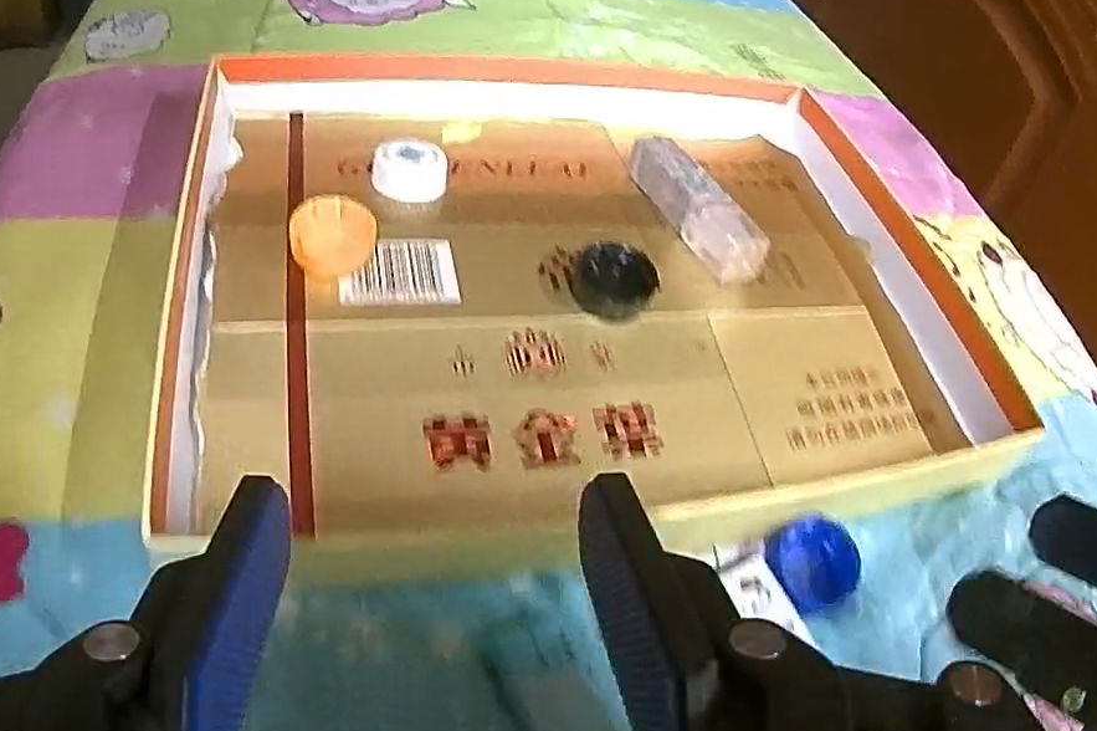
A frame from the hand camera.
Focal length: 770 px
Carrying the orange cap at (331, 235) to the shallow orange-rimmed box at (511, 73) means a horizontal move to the right in the frame.
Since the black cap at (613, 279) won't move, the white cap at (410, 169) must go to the right in the image to meet it.
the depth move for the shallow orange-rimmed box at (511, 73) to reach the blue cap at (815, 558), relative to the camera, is closer
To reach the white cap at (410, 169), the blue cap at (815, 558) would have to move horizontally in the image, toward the left.
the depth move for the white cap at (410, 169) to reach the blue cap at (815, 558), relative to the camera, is closer
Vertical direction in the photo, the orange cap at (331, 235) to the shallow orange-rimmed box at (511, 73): up.
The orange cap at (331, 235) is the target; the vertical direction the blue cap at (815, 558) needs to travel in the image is up.
